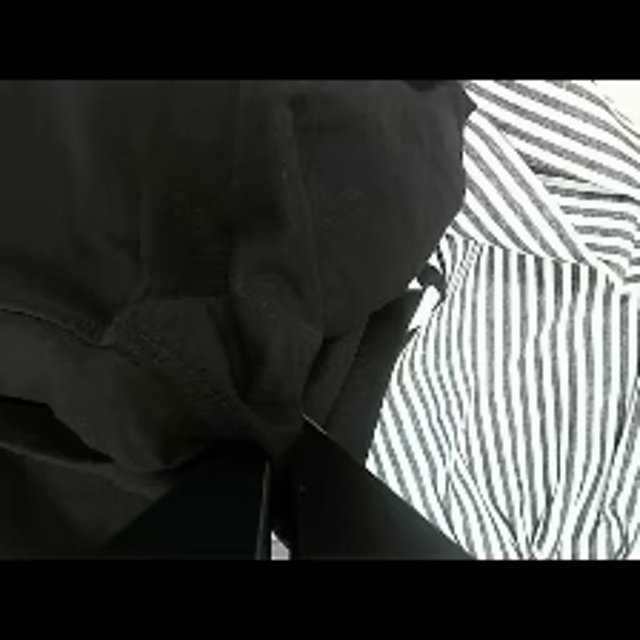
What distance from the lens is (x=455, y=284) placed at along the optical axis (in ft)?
1.162

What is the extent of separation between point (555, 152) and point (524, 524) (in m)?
0.204

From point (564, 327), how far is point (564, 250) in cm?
4.2

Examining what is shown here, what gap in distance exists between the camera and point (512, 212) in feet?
1.104

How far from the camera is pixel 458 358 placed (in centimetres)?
36.4

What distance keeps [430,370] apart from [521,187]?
10.7cm

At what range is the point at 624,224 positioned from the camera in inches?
12.90

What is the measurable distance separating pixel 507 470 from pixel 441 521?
0.049 meters

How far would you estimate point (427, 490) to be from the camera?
1.255 ft

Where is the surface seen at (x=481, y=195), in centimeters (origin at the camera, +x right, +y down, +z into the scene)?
(10.5, -8.2, 33.8)

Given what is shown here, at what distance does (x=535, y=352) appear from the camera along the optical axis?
356mm

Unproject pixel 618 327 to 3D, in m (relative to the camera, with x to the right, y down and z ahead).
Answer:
(0.179, -0.015, 0.344)

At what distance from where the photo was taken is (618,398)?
1.158 ft

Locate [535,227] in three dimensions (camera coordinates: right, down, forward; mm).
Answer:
(132, -66, 336)

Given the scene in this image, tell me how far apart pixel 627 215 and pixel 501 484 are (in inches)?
6.21

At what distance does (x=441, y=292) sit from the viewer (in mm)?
356

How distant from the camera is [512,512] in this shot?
37.6cm

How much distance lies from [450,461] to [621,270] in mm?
136
